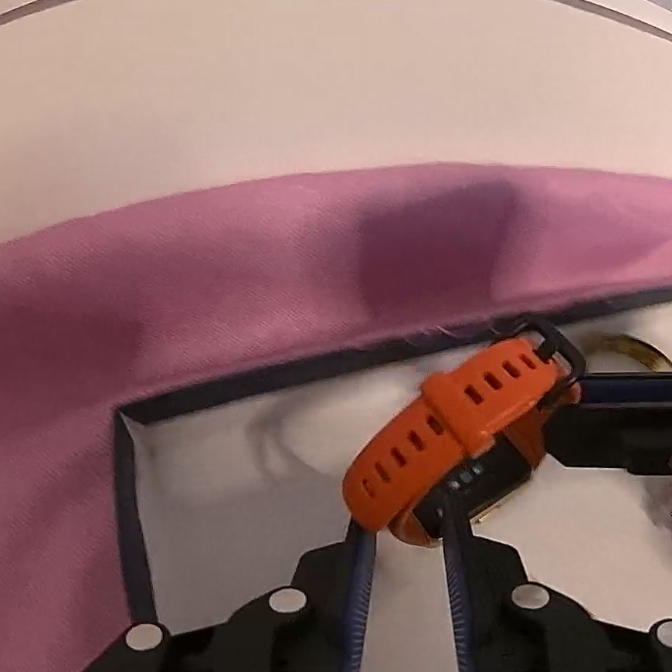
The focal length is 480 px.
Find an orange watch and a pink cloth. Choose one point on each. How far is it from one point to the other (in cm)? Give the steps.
Orange watch: pixel (470, 434), depth ≈ 9.4 cm
Pink cloth: pixel (208, 287), depth ≈ 18.4 cm
Difference in the image plane ≈ 10.9 cm
Depth difference = 18.4 − 9.4 = 9.0 cm
Total distance = √(difference in the image plane² + depth difference²) = √(10.9² + 9.0²) = 14.1 cm
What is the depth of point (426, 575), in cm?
14.1
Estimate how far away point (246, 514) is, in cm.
14.1
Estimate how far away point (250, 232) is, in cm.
17.8
